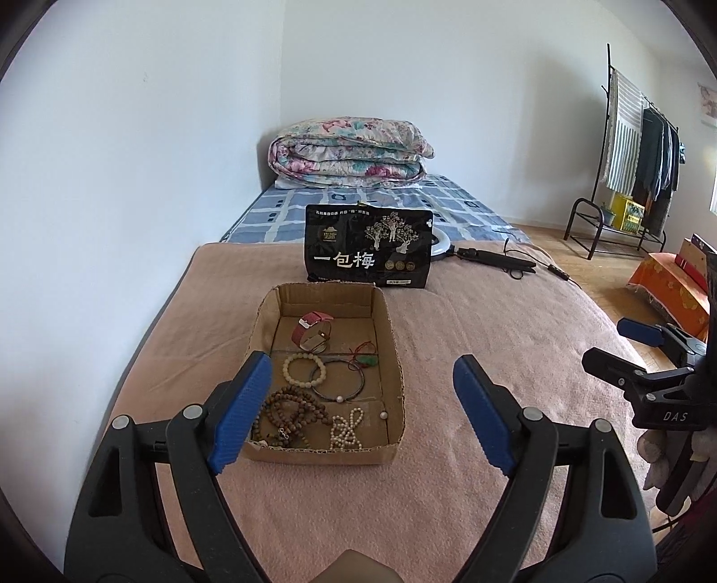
- If I'm looking through this camera, how far away is the green pendant seen at (365,358)?
- ~15 in
- How far does the black snack bag seen at (370,246) lie from the point of view of this shot?
- ~20 in
- Need depth of the open cardboard box seen at (322,454) from the camera.
- ~8 in
